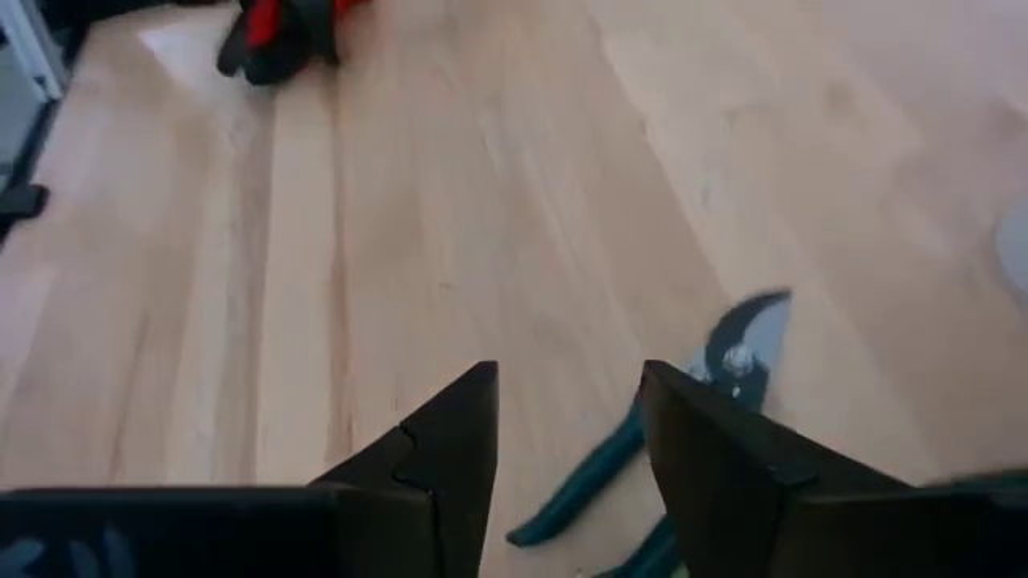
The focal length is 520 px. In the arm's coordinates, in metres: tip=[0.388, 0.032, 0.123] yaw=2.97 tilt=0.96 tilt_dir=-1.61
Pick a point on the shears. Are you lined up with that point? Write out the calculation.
Shears: at (739, 363)
Going straight down, the gripper lands at: (597, 499)
Offset right in the image ≈ 0.066 m
Offset up in the image ≈ 0.053 m
Image right, in the arm's axes = (cos(yaw), sin(yaw)) = (cos(2.97), sin(2.97)) = (-0.985, 0.171)
Image up, in the arm's axes = (-sin(yaw), cos(yaw)) = (-0.171, -0.985)
Move = offset right × image right + offset up × image up = 0.066 × (-0.985, 0.171) + 0.053 × (-0.171, -0.985) = (-0.074, -0.041) m
New position = tip + move = (0.388, 0.032) + (-0.074, -0.041) = (0.314, -0.009) m
Distance to move = √((-0.074)² + (-0.041)²) = 0.085 m
Lined up (within 0.02 m)? 0.085 ≥ 0.02, so no
